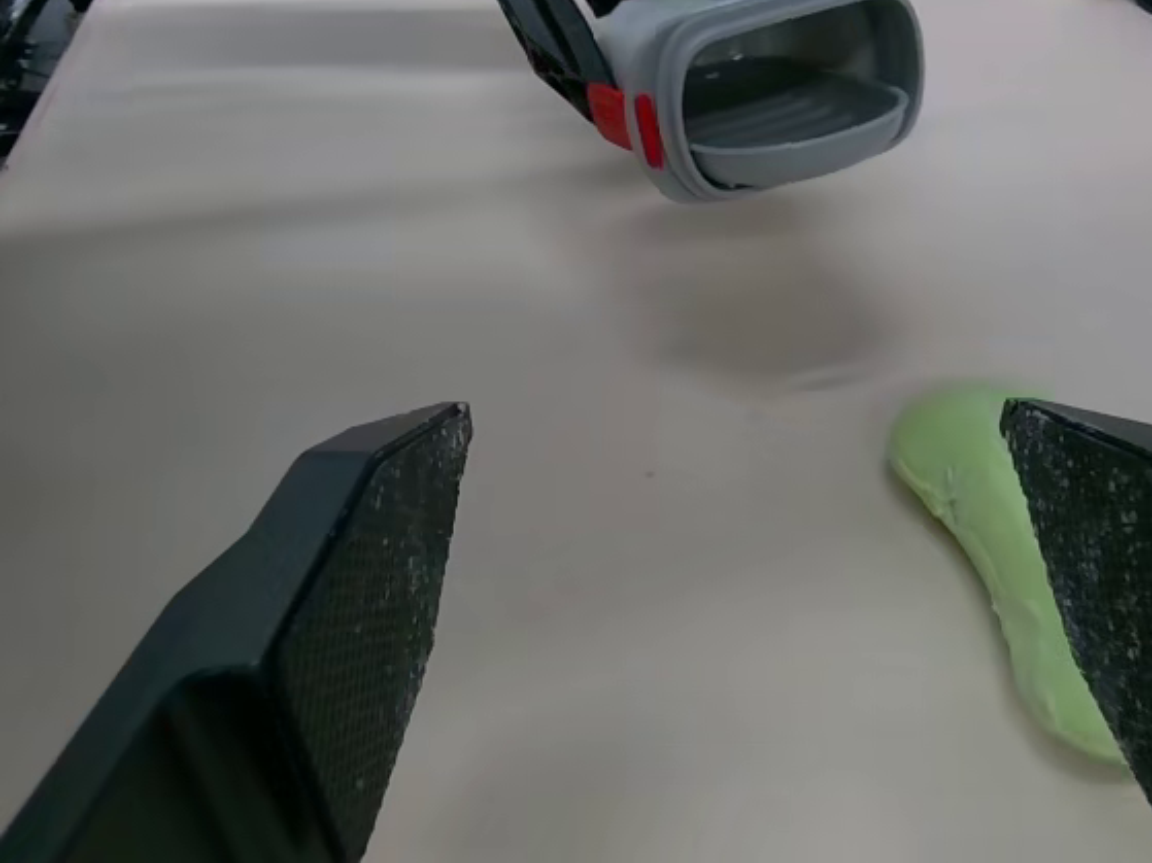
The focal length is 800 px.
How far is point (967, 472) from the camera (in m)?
0.18
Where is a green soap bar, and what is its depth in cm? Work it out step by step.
Position in the image: (944, 441)
Opposite edges: (947, 389), (1035, 717)
Apparent size = √((1035 - 947)² + (717 - 389)²) = 340 px
True size ≈ 7.4 cm
Depth = focal length × true size / apparent size = 800 × 7.4 / 340 = 17.4 cm
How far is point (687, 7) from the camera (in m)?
0.17
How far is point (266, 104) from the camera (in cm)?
31.8
